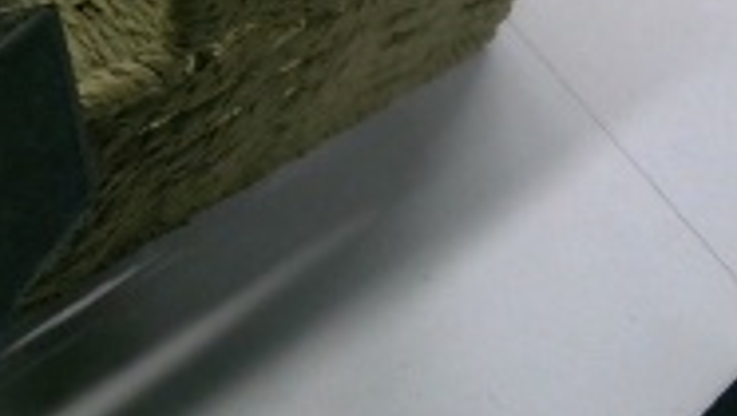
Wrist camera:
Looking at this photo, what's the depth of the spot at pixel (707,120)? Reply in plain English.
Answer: Depth: 21.6 centimetres.
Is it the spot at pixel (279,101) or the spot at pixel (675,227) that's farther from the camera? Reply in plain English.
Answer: The more distant is the spot at pixel (675,227).
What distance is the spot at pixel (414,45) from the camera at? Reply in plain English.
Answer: Its depth is about 17.9 centimetres.
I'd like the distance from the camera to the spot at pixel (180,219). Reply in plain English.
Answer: About 18.2 centimetres.
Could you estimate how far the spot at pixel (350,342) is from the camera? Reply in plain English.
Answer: Estimated at 18.2 centimetres.
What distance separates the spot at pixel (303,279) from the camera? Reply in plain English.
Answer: The depth is 18.5 centimetres.
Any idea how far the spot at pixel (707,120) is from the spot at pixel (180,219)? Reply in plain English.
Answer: Best guess: 13.3 centimetres.
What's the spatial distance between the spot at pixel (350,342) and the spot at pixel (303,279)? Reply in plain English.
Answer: It's about 1.7 centimetres.
